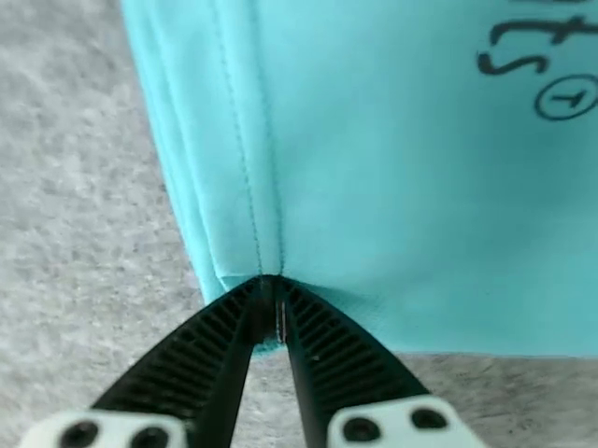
Prompt: camera distance: the point at x=64, y=300 less than the point at x=235, y=33? Return a boolean.
Response: false

Prompt: what is distance between the point at x=341, y=230 and the point at x=224, y=370
Use a full sentence.
Response: The segment joining the point at x=341, y=230 and the point at x=224, y=370 has a length of 5 cm.

Prompt: Of the point at x=133, y=221 and the point at x=266, y=383, which sits deeper in the scene? Use a full sentence.
Response: Between the point at x=266, y=383 and the point at x=133, y=221, the one that lies farther from the camera is the point at x=266, y=383.

Prompt: Please give distance of the point at x=133, y=221 from the point at x=235, y=33. Use a full sentence.
Response: The distance from the point at x=133, y=221 to the point at x=235, y=33 is 6 cm.

Prompt: Tell which is farther away: the point at x=224, y=370 or the point at x=431, y=369. Use a full sentence.
Response: Of the point at x=224, y=370 and the point at x=431, y=369, the more distant from the viewpoint is the point at x=431, y=369.

Prompt: What's the distance to the point at x=341, y=230 from the camera position? Use a full sentence.
Response: In this image, the depth of the point at x=341, y=230 is roughly 11 cm.

Prompt: How far is the point at x=266, y=383 to the point at x=64, y=300? Use a full sentence.
Response: The Euclidean distance from the point at x=266, y=383 to the point at x=64, y=300 measures 7 cm.

